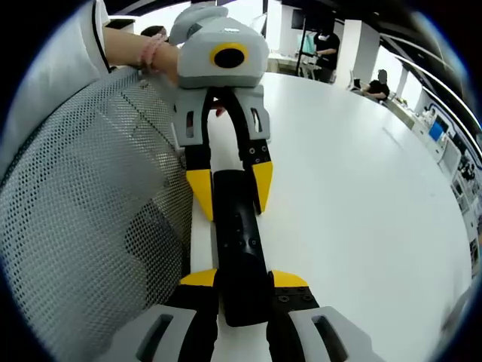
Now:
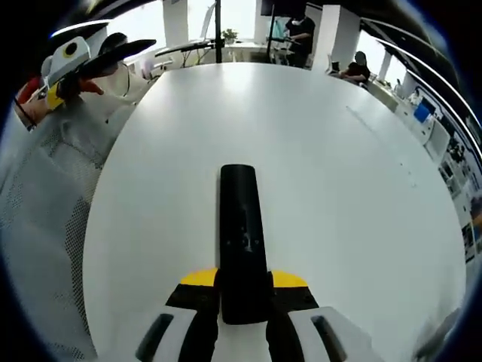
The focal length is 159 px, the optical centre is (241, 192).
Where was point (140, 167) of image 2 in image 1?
hidden
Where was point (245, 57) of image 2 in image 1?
[273, 68]
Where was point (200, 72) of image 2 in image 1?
hidden
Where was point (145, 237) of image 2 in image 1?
[290, 220]
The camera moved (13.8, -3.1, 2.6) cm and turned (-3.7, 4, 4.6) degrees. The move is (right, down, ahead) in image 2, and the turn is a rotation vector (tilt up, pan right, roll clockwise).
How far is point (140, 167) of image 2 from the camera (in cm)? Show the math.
Match in image 1: hidden, so can't triangulate
Estimated depth ≈ 18.6 cm
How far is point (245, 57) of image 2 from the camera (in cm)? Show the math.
Match in image 1: (273, 68)
Lens distortion: too large to triangulate
Estimated depth ≈ 167.3 cm
